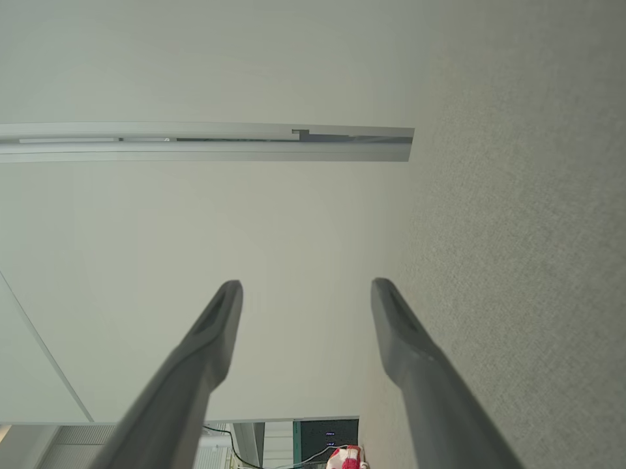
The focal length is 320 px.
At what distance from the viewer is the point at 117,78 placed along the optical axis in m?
0.60

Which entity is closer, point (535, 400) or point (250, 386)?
point (535, 400)

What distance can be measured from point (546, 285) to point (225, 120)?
62.5cm

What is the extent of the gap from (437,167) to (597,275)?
6.75 inches

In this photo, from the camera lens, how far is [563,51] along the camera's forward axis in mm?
152

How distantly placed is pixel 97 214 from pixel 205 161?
283 millimetres

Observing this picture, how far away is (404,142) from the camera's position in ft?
2.25

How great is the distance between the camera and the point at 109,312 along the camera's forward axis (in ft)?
2.70

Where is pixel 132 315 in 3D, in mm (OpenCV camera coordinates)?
(-484, 217, 832)

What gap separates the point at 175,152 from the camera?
2.195 ft

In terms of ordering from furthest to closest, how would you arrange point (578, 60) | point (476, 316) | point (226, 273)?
point (226, 273)
point (476, 316)
point (578, 60)

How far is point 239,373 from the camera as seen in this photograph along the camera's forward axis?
3.134 ft

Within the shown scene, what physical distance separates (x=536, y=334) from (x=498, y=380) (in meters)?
0.04

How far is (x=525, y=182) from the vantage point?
0.17 m

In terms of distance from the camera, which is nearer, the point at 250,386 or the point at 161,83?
the point at 161,83

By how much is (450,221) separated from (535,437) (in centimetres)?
14.9

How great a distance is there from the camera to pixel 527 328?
6.48 inches

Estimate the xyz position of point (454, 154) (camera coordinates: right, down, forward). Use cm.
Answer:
(10.8, -6.2, 25.3)

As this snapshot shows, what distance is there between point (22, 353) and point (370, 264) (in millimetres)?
1007

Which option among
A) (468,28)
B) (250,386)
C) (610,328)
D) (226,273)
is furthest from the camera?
(250,386)

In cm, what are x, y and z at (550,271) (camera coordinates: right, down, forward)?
(11.3, 1.8, 15.3)

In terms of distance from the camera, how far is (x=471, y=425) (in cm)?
5.8

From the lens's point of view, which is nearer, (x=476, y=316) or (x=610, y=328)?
(x=610, y=328)
